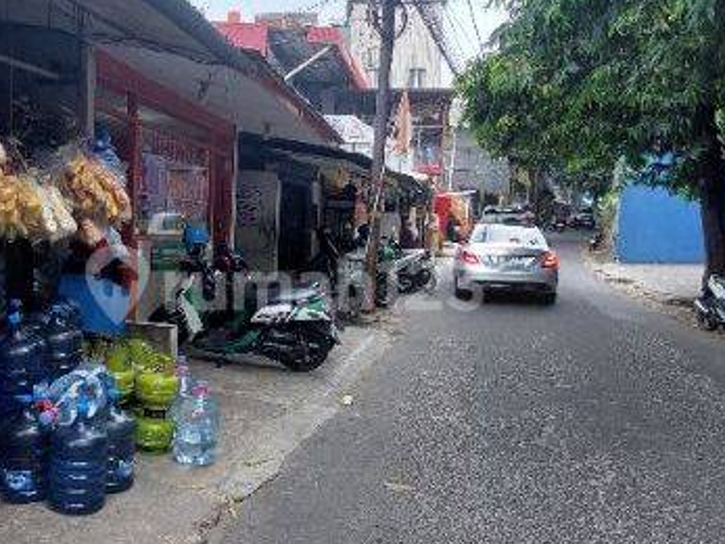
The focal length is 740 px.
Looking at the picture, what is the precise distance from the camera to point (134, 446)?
4.43 metres

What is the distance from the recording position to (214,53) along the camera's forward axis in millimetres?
5461

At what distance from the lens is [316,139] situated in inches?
500

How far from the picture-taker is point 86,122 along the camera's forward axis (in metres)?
5.54

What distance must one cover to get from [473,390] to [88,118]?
13.6 ft

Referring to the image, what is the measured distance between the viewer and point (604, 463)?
5.05 meters

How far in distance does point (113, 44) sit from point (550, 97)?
870 centimetres

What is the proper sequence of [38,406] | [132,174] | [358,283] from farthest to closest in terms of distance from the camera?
[358,283]
[132,174]
[38,406]

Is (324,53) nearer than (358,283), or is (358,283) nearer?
(358,283)

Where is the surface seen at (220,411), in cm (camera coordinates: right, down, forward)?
(-114, 111, 584)

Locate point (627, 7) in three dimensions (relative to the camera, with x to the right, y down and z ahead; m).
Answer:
(2.05, -2.07, 6.12)

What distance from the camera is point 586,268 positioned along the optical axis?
23.0m

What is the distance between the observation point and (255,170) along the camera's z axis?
12.3 metres

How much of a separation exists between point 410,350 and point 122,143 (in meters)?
4.19

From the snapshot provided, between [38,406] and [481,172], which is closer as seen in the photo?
[38,406]

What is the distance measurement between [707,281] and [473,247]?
12.3 feet

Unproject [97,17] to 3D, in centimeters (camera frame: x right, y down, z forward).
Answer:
(-190, -182, 519)

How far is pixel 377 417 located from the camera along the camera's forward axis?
603 cm

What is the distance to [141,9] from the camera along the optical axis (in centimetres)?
477

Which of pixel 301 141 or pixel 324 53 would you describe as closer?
pixel 301 141

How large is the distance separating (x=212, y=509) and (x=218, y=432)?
1404 mm

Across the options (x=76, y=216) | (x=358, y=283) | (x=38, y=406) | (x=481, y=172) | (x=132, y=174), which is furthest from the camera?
(x=481, y=172)

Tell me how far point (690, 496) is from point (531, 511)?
3.37 ft
